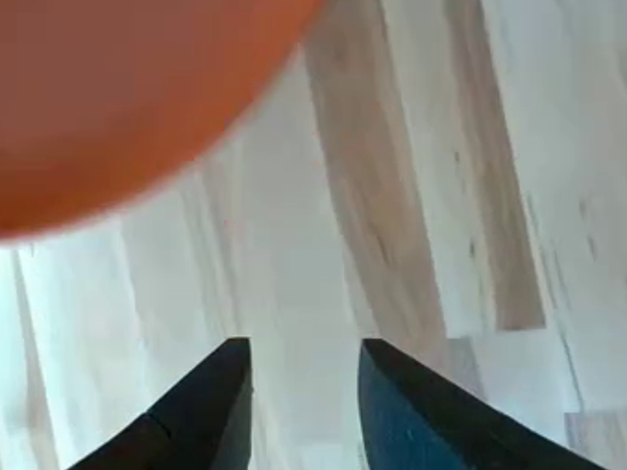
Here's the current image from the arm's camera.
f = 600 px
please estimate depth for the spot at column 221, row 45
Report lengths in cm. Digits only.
14.1
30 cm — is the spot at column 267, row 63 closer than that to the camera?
yep
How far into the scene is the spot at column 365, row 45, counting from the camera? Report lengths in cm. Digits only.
30.7
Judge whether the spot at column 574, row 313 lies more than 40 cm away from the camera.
nope
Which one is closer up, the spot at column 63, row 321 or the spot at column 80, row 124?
spot at column 80, row 124
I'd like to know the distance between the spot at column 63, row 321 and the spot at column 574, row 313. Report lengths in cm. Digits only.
30.0
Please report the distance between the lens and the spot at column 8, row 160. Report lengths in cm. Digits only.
14.5
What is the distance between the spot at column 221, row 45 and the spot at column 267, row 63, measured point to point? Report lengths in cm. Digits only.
1.4
